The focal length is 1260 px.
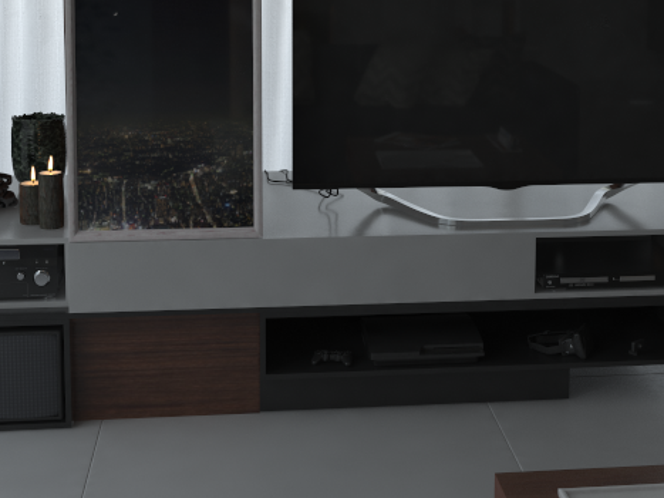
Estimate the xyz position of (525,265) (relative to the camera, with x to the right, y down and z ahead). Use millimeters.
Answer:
(528, 44, 3439)

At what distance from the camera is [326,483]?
3.14 meters

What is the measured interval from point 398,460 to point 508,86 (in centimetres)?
107

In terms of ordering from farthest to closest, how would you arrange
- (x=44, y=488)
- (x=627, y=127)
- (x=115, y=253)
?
(x=627, y=127) → (x=115, y=253) → (x=44, y=488)

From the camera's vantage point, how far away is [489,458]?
10.7 ft

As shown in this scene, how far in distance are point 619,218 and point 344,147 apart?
2.65 feet

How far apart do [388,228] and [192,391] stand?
27.2 inches

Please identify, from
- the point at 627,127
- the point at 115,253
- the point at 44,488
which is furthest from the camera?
the point at 627,127

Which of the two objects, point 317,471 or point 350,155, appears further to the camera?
point 350,155

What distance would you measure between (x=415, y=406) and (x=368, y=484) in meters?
0.50

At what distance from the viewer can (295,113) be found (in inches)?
137

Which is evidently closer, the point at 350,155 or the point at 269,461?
the point at 269,461

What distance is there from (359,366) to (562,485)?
4.08ft

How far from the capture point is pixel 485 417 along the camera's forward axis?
3.50 m

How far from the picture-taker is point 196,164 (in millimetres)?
3322

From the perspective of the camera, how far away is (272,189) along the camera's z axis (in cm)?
393

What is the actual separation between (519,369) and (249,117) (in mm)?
1019

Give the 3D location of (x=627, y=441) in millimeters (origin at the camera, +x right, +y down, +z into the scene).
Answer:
(773, 498, 3339)

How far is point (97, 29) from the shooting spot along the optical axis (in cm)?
323

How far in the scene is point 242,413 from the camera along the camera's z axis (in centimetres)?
354

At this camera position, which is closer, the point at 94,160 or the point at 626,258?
the point at 94,160

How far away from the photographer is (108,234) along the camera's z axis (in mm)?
3337

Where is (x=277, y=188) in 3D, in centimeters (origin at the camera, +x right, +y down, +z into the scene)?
(-17, -19, 395)
